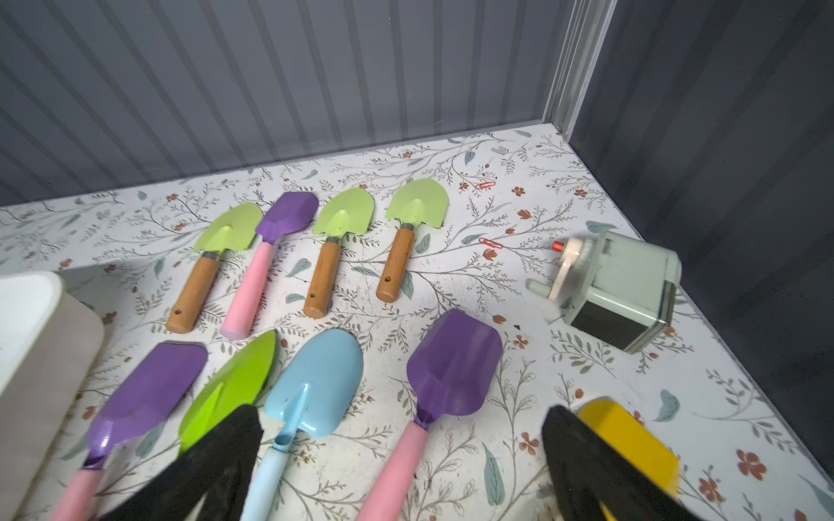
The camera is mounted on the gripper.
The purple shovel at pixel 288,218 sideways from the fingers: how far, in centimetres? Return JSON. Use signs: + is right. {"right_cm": -14.5}
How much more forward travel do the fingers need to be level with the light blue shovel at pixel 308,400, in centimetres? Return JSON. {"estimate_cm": 10.1}
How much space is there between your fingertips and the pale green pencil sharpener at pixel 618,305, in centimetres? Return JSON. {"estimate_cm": 20.9}
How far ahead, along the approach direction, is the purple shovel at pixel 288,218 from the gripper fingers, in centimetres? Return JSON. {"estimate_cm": 27.9}
